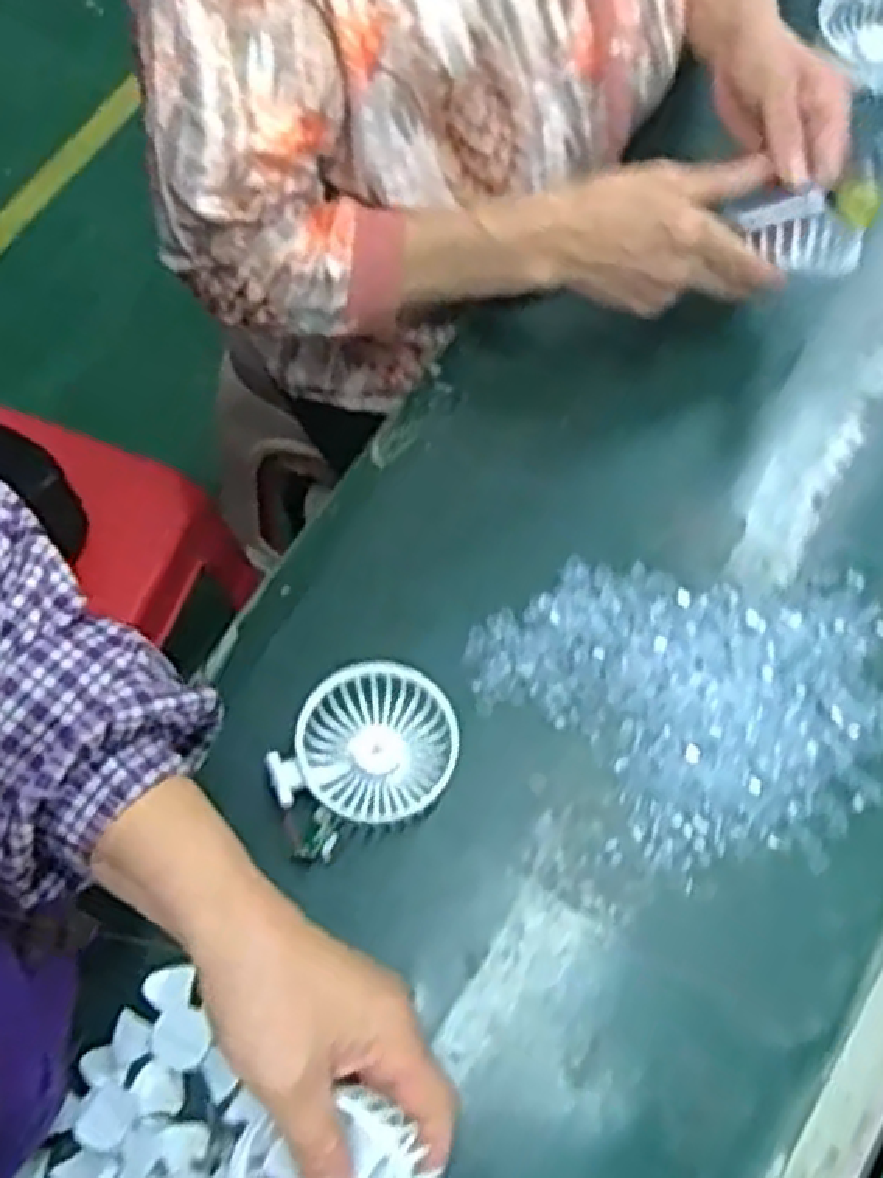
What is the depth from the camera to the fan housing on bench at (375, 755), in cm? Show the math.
Opposite edges: (268, 755), (459, 754)
Real size across the line of sight: about 10.8 cm
Size in pixels = sqrt((459 - 268)^2 + (755 - 754)^2) = 191 px
Focal length: about 1130 px
Distance = focal length * real size / size in pixels = 1130 * 10.8 / 191 = 63.9 cm
